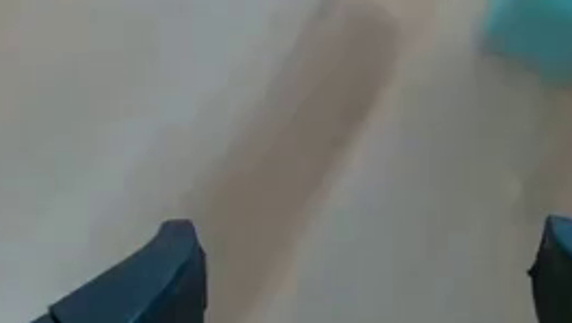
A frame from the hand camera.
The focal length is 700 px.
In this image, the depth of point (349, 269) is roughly 17.1 cm.
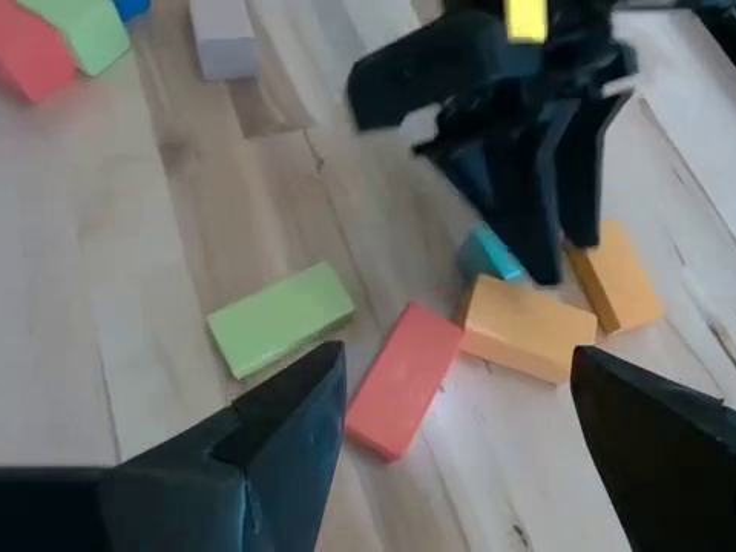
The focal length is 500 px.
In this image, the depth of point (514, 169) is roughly 18.2 cm.
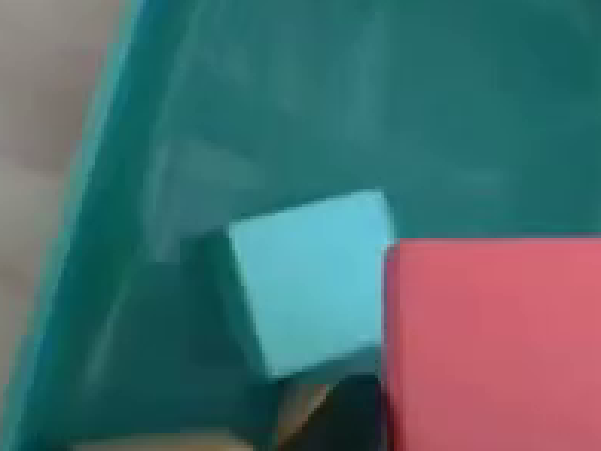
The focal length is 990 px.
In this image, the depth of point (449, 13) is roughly 22.9 cm.
